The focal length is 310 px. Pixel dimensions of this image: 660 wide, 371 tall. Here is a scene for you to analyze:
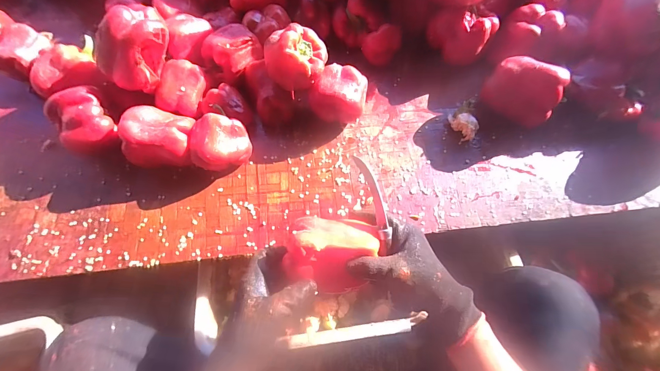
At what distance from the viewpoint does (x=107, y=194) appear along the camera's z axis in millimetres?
472

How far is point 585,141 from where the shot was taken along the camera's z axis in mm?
493

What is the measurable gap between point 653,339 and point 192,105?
920mm

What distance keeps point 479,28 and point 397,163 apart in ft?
0.84

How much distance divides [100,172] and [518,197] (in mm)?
647

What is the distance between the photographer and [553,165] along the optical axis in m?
0.48

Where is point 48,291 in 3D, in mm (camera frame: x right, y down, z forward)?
(-612, 231, 666)

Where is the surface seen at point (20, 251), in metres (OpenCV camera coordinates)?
(-0.441, 0.094, 0.436)

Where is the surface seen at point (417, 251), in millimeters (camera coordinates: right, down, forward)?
(91, 69, 318)

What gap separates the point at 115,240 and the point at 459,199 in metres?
0.51

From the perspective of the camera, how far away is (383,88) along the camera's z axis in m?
0.54

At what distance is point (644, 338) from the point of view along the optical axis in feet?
1.89

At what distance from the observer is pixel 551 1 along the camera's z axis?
0.52m

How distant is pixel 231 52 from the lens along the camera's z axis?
47.5 cm

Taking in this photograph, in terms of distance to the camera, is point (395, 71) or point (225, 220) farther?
point (395, 71)

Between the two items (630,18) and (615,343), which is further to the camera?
(615,343)

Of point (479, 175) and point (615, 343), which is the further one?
point (615, 343)

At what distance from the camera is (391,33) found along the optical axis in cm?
52.5

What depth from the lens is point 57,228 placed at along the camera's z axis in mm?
451

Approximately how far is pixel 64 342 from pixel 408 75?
0.61 meters

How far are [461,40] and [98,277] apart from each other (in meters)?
0.91
